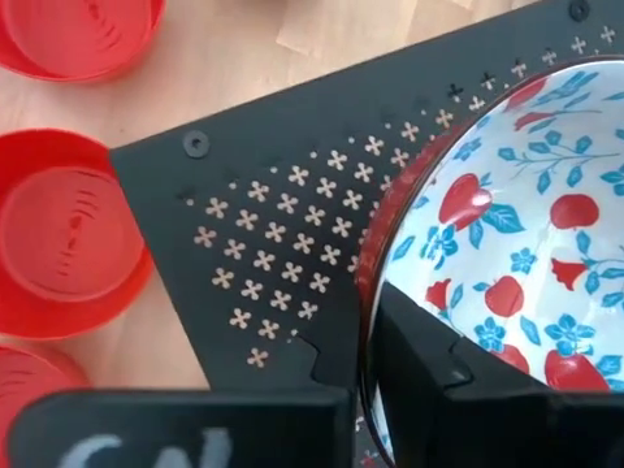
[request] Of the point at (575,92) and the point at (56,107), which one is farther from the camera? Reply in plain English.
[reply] It would be the point at (56,107).
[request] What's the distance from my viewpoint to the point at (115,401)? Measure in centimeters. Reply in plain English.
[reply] It's 3.5 centimeters away.
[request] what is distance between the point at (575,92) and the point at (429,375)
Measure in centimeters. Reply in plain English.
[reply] About 9.8 centimeters, straight-line.
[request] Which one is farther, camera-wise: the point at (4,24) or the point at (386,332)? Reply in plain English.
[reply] The point at (4,24) is further away.
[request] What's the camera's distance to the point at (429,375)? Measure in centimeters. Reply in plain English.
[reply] Roughly 6.3 centimeters.
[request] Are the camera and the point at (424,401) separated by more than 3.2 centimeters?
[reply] Yes
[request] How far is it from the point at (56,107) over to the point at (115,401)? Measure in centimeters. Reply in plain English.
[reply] ~30.7 centimeters
